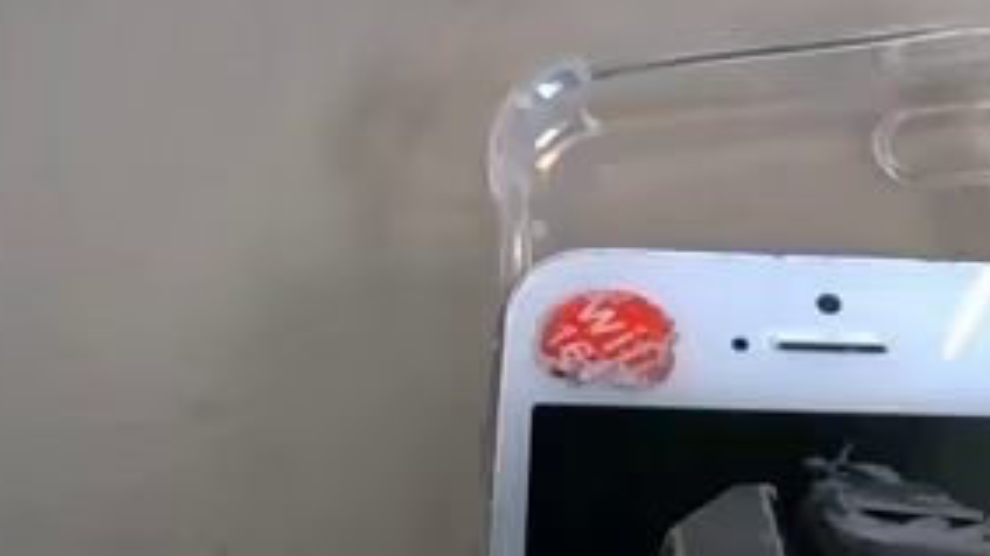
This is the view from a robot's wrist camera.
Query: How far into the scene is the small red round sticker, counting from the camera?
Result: 4.8 in.
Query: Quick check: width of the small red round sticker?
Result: 0.5 in.
